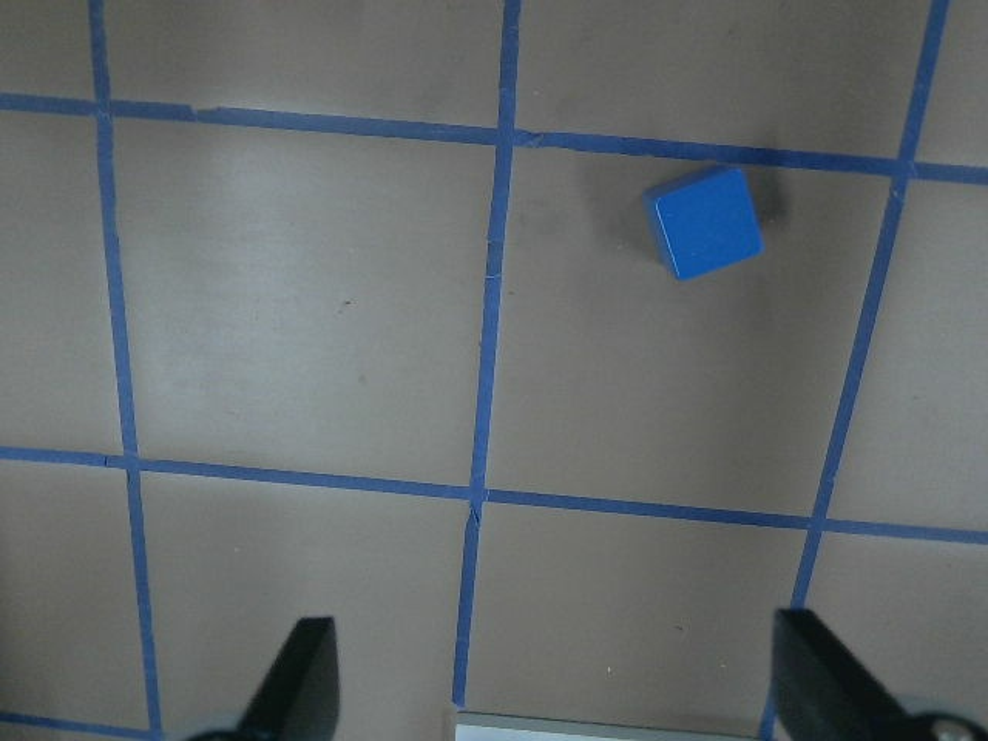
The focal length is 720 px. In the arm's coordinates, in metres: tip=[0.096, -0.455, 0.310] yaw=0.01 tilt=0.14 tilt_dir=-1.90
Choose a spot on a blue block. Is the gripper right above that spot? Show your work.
Blue block: pixel (701, 215)
Where the gripper would land: (538, 340)
Gap right in the picture ≈ 0.089 m
Gap up in the picture ≈ 0.080 m
Picture right, in the arm's axes = (cos(yaw), sin(yaw)) = (cos(0.01), sin(0.01)) = (1.000, 0.010)
Picture up, in the arm's axes = (-sin(yaw), cos(yaw)) = (-0.010, 1.000)
Move = gap right * picture right + gap up * picture up = 0.089 * (1.000, 0.010) + 0.080 * (-0.010, 1.000) = (0.088, 0.081) m
Goal = tip + move = (0.096, -0.455) + (0.088, 0.081) = (0.184, -0.374) m
Distance to move = sqrt(0.088^2 + 0.081^2) = 0.120 m
Lined up (within 0.02 m)? 0.120 >= 0.02, so no
